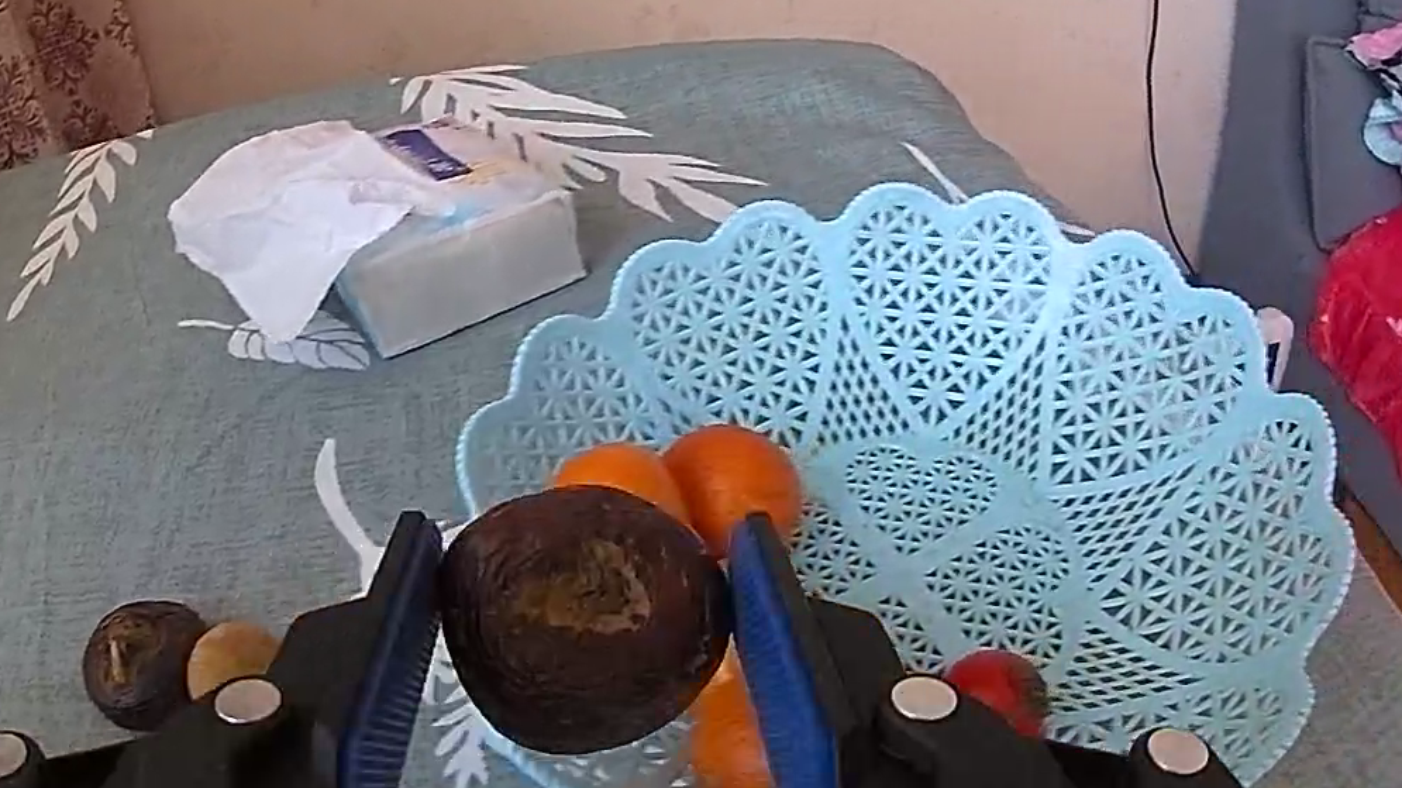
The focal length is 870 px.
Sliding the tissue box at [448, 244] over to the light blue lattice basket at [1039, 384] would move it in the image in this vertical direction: down.
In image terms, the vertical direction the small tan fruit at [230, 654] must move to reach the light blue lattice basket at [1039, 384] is up.
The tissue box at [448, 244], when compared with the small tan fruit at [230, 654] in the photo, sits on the right.
